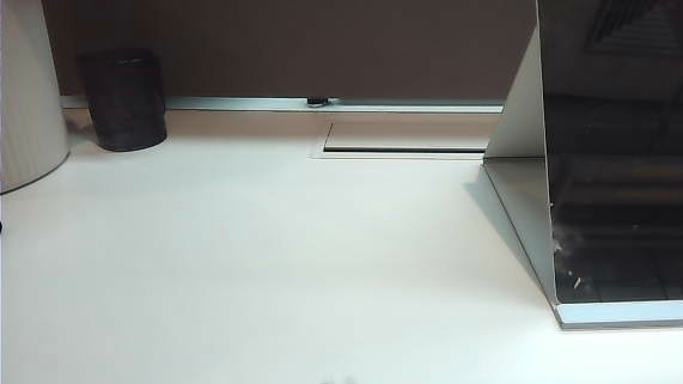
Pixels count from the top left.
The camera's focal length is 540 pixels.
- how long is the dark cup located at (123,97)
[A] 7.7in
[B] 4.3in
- B
